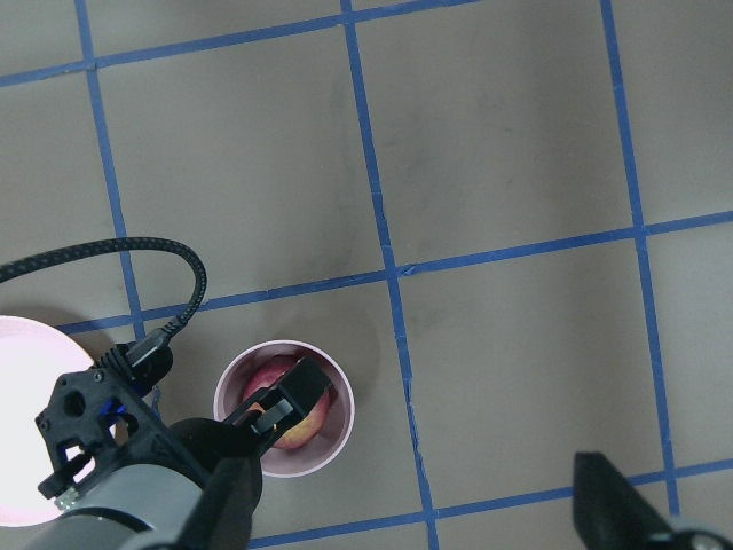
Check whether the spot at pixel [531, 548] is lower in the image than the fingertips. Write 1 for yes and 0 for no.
1
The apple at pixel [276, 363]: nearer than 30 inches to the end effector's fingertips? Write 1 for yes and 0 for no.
1
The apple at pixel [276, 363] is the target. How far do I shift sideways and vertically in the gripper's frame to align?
3.8 inches to the left, 2.1 inches down
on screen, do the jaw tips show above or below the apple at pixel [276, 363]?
below
